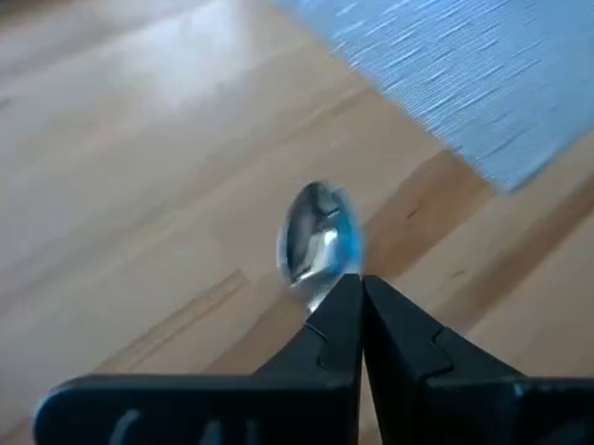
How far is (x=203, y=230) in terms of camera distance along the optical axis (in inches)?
8.82

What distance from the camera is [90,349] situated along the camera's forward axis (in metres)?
0.19

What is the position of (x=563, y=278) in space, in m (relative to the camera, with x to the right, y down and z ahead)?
(0.147, 0.031, 0.208)

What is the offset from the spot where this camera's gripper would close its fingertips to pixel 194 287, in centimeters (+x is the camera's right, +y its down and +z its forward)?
(-7.0, 1.3, 10.0)

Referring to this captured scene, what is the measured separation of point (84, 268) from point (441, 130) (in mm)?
225

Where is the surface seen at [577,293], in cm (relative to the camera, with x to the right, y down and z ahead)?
(15.2, 3.8, 20.4)

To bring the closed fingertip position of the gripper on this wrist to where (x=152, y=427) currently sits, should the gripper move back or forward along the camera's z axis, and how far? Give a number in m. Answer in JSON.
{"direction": "back", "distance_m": 0.071}

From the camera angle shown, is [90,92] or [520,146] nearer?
[520,146]

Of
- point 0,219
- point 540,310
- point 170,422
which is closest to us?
point 170,422

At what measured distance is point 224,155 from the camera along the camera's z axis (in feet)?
0.81

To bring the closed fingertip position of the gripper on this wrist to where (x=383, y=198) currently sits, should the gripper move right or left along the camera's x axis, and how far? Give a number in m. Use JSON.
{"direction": "right", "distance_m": 0.032}

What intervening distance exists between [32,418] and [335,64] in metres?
0.27

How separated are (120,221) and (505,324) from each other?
21.2cm

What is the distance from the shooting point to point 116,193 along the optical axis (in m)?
0.23

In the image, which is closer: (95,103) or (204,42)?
(95,103)

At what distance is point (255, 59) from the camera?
0.943 feet

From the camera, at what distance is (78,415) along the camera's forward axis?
0.04 metres

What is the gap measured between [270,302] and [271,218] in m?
0.05

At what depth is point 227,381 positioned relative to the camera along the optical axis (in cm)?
3.6

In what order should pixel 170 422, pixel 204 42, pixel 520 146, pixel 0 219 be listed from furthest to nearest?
pixel 204 42, pixel 520 146, pixel 0 219, pixel 170 422

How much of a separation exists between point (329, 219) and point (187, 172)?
0.298 feet

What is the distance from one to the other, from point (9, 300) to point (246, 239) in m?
0.12

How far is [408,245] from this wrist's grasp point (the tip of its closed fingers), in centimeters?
11.9

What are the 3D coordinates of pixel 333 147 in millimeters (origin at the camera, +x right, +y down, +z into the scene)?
(23, -47, 251)

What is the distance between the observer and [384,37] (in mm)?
300

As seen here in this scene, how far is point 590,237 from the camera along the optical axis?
8.64 inches

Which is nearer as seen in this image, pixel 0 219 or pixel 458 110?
pixel 0 219
